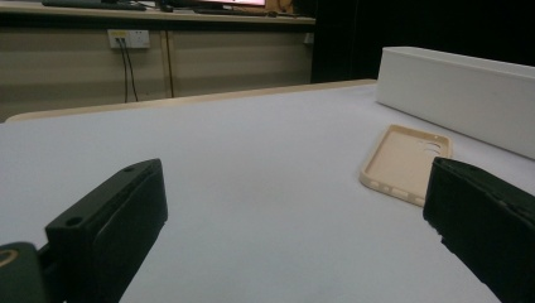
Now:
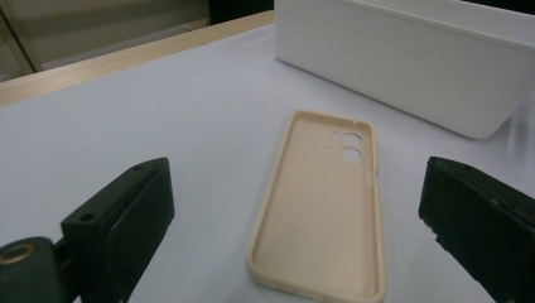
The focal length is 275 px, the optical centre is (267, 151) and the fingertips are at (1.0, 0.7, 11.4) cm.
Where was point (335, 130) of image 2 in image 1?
[419, 140]
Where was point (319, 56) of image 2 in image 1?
[412, 99]
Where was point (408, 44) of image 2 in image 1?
[480, 88]
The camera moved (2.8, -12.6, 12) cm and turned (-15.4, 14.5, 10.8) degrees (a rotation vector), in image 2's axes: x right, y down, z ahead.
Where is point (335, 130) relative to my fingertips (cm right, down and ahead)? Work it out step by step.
In image 1: (419, 140)
Lens distortion: small
With the camera's turn undone = (419, 140) rotated by (15.4, -14.5, -10.8) degrees = (333, 47)
Shift in y = 47 - 130 = -83 px
Pixels from centre = 47 - 151 = -104 px
Depth = (focal length * move down - pixels from centre * move ahead) / shift = (275 * (-12.6) - (-104) * 12) / (-83) = (-3465 - (-1248)) / (-83) = -2217 / (-83) = 26.7 cm
Right of the camera = (x - centre x) * depth / focal length = (335 - 267) * 26.7 / 275 = 6.6 cm
Down from the camera = (y - centre y) * depth / focal length = (130 - 151) * 26.7 / 275 = -2.0 cm
From the fingertips = (right, down, depth) - fingertips = (6.6, -2.0, 26.7) - (1.0, 0.7, 11.4) = (5.6, -2.7, 15.3) cm
Between the fingers? no
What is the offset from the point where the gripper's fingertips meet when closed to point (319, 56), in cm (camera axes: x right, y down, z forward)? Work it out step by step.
In image 1: (412, 99)
Lens distortion: small
With the camera's turn undone = (412, 99) rotated by (15.4, -14.5, -10.8) degrees = (323, 4)
Shift in y = 4 - 56 = -52 px
Pixels from centre = 4 - 151 = -147 px
Depth = (focal length * move down - pixels from centre * move ahead) / shift = (275 * (-12.6) - (-147) * 12) / (-52) = (-3465 - (-1764)) / (-52) = -1701 / (-52) = 32.7 cm
Right of the camera = (x - centre x) * depth / focal length = (319 - 267) * 32.7 / 275 = 6.2 cm
Down from the camera = (y - centre y) * depth / focal length = (56 - 151) * 32.7 / 275 = -11.3 cm
From the fingertips = (right, down, depth) - fingertips = (6.2, -11.3, 32.7) - (1.0, 0.7, 11.4) = (5.2, -12.0, 21.3) cm
Between the fingers? no
